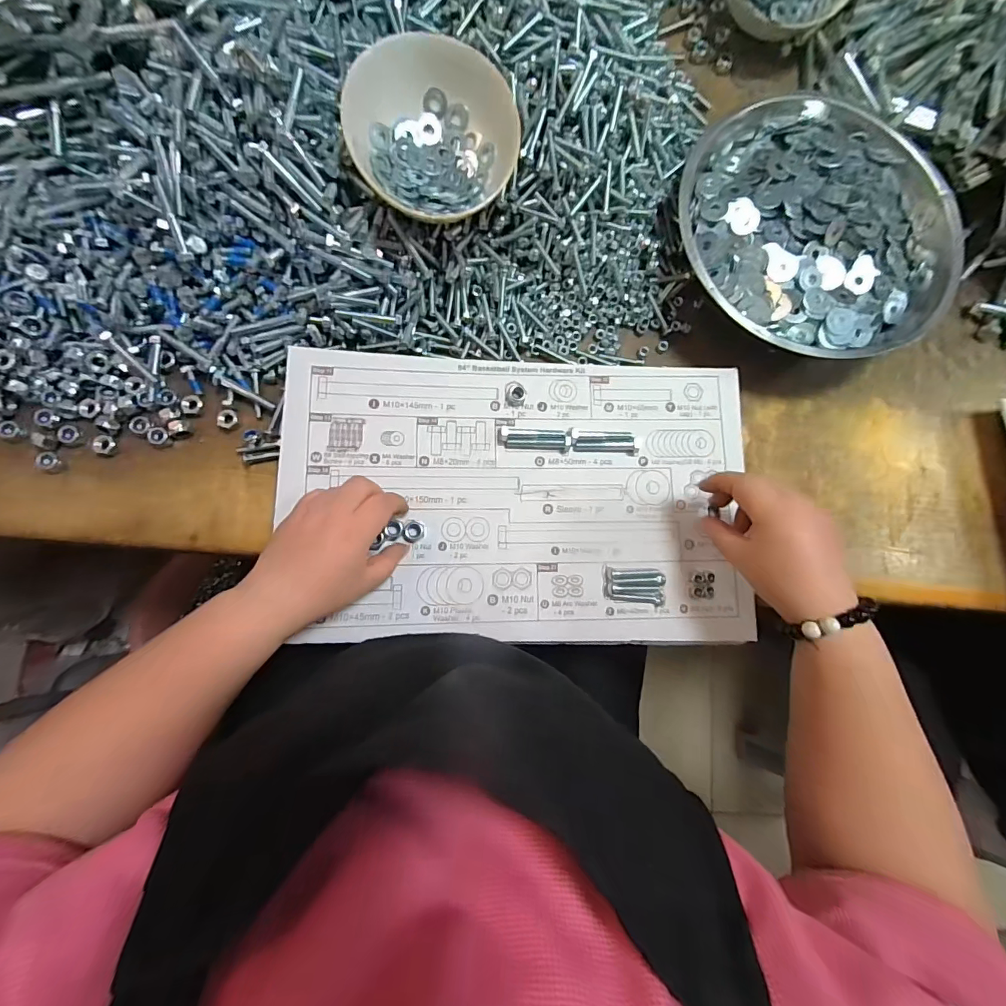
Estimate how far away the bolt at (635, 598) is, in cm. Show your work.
Endpoints: (606, 597), (664, 597)
True size ~ 4.8 cm
Size in pixels = 664 - 606 = 58 px
Focal length ~ 450 px
Depth = focal length * true size / size in pixels = 450 * 4.8 / 58 = 37.2 cm
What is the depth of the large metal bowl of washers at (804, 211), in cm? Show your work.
Endpoints: (678, 221), (962, 221)
True size ~ 26.1 cm
Size in pixels = 962 - 678 = 284 px
Depth = focal length * true size / size in pixels = 450 * 26.1 / 284 = 41.4 cm
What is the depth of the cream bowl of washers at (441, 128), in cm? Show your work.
Endpoints: (429, 32), (429, 222)
True size ~ 15.1 cm
Size in pixels = 222 - 32 = 190 px
Depth = focal length * true size / size in pixels = 450 * 15.1 / 190 = 35.8 cm
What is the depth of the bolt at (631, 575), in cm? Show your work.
Endpoints: (604, 575), (666, 579)
True size ~ 5.1 cm
Size in pixels = sqrt((666 - 604)**2 + (579 - 575)**2) = 62 px
Depth = focal length * true size / size in pixels = 450 * 5.1 / 62 = 37.0 cm
